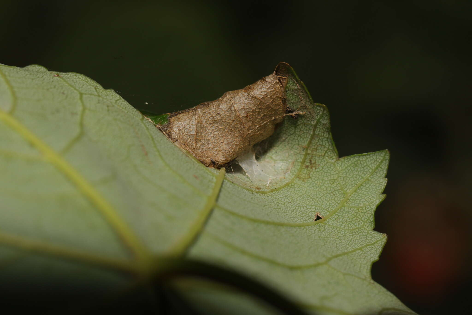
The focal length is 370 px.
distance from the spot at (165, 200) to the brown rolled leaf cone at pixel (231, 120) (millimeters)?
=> ~20 mm.
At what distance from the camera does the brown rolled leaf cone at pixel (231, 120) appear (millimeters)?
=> ~56 mm.
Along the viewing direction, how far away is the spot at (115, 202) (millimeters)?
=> ~38 mm.
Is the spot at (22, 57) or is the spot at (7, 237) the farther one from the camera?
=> The spot at (22, 57).
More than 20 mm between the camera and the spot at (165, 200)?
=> Yes.
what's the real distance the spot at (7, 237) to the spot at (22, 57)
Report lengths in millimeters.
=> ~49 mm.
